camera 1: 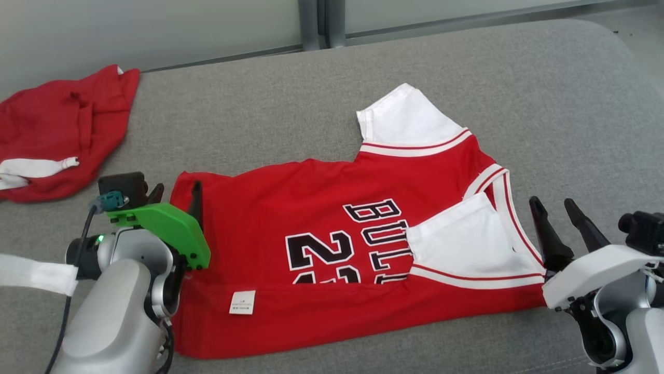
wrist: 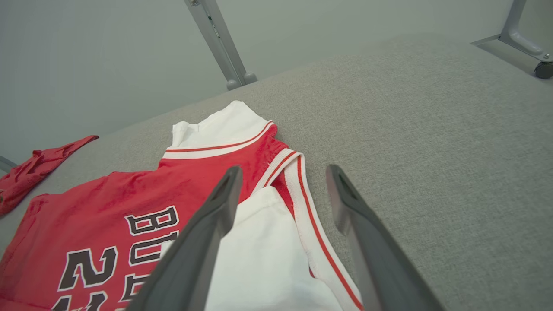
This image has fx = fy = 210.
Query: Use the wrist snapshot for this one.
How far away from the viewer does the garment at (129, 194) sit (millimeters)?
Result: 254
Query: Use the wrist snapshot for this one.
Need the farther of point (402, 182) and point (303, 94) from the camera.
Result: point (303, 94)
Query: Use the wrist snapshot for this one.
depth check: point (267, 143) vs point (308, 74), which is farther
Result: point (308, 74)
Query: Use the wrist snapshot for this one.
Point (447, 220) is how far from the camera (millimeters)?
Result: 162
